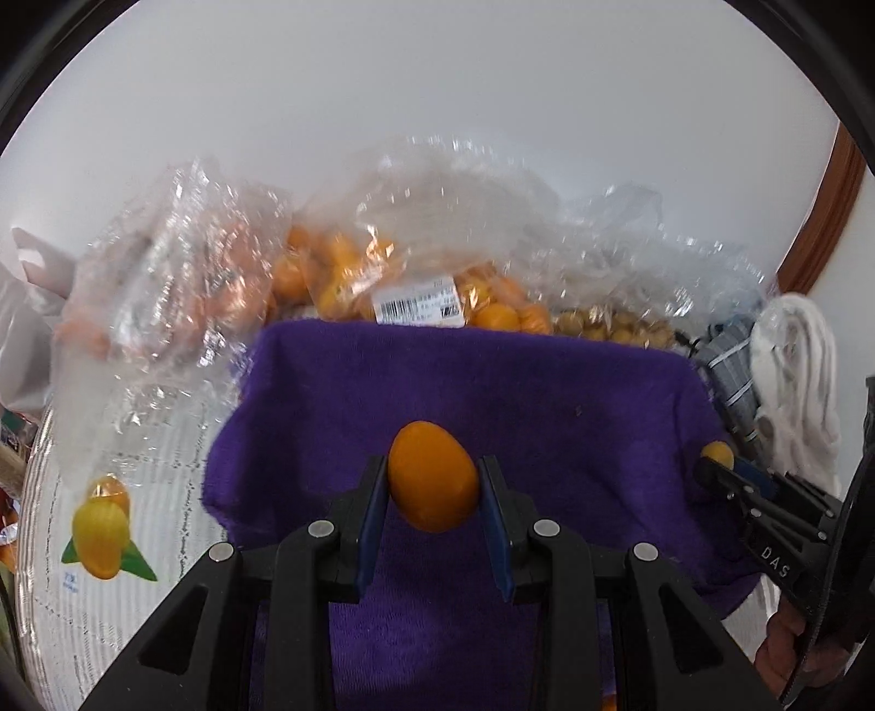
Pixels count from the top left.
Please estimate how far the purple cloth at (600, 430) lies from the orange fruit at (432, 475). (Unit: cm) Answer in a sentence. Going straight from the purple cloth at (600, 430) to the orange fruit at (432, 475) covers 15.8 cm.
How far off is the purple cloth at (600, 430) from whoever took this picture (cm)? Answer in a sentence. From the viewpoint of this photo, the purple cloth at (600, 430) is 21.1 cm away.
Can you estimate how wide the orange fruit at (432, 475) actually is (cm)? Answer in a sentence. From the image, the width of the orange fruit at (432, 475) is estimated at 2.9 cm.
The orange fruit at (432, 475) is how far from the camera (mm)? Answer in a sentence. The distance from the camera to the orange fruit at (432, 475) is 104 mm.
